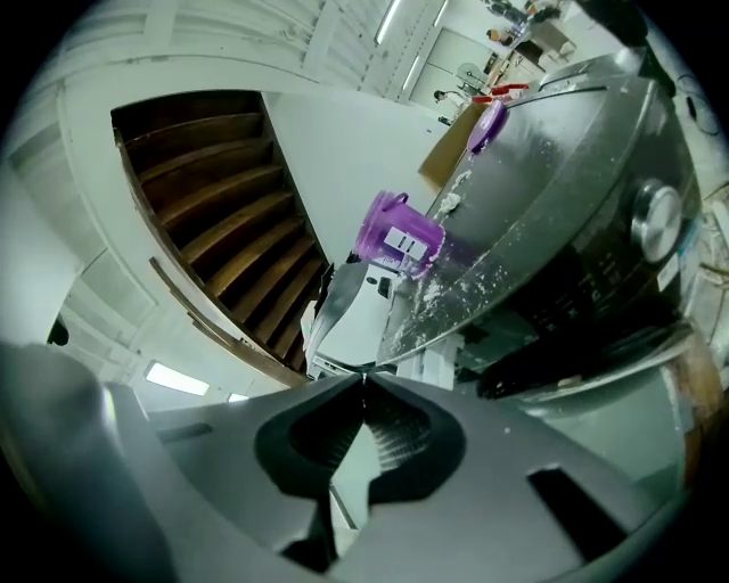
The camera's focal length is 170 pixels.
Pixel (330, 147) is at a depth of 4.1 feet.
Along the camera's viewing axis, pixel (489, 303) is 0.5 feet out.
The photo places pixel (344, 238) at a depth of 6.0 feet.
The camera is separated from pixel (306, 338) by 3.0 feet.
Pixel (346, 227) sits 5.7 feet from the camera.
